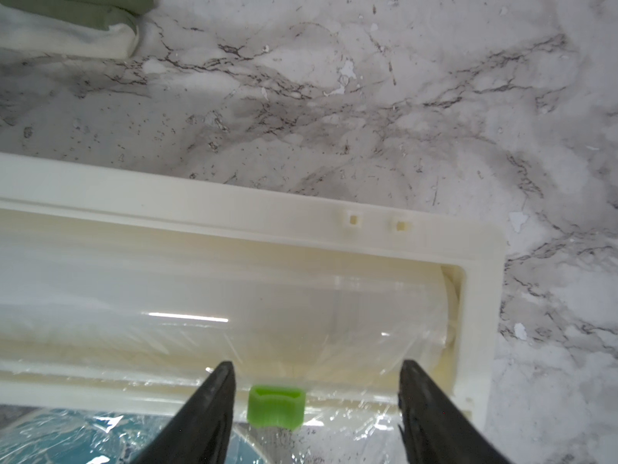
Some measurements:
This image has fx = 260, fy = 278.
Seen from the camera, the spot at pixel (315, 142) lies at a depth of 0.184 m.
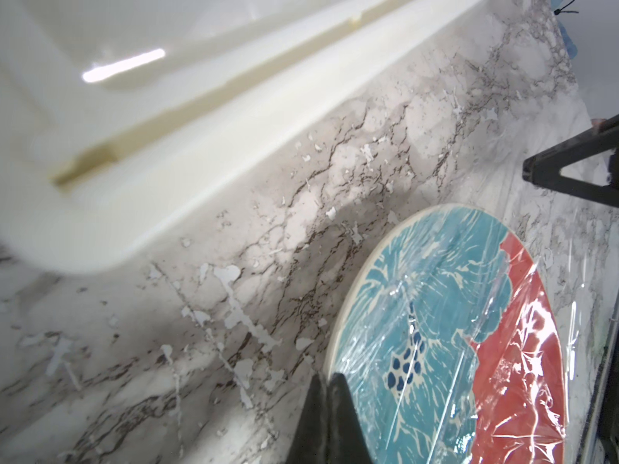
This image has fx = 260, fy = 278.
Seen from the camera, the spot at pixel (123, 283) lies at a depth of 0.101 m.
